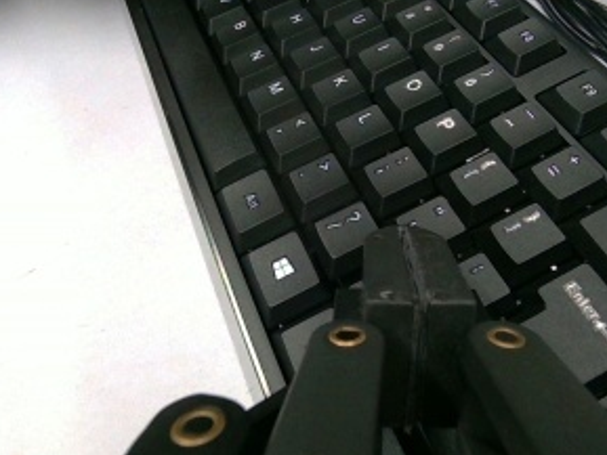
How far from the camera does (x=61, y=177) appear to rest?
0.178 m

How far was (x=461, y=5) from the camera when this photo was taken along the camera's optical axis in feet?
0.501

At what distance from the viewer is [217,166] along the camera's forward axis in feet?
0.464

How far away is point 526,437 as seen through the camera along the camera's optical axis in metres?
0.048

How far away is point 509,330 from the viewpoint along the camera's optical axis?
0.065 metres

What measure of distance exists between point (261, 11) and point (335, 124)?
2.63 inches

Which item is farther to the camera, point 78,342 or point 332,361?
point 78,342

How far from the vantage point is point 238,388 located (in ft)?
0.398

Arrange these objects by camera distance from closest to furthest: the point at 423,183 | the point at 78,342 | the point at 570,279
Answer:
the point at 570,279 < the point at 423,183 < the point at 78,342

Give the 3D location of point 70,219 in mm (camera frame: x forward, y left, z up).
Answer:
(167, 80, 3)

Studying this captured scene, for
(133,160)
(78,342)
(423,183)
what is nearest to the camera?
(423,183)

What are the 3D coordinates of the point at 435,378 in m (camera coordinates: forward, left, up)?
(0.071, -0.021, -0.024)

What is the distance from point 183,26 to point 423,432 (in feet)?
0.551

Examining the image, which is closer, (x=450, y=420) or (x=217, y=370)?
(x=450, y=420)

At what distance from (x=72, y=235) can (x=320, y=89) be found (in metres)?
0.097

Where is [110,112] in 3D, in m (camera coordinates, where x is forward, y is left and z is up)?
(0.190, 0.076, 0.046)

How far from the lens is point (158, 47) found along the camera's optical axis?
0.607ft

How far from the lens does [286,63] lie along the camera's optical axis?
16.1 centimetres

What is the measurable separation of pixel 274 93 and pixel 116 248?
72 mm

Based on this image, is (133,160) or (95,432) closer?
(95,432)

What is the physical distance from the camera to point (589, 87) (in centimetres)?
12.1

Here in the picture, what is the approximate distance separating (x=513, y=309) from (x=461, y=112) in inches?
2.47

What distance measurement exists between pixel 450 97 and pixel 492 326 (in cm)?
9.0
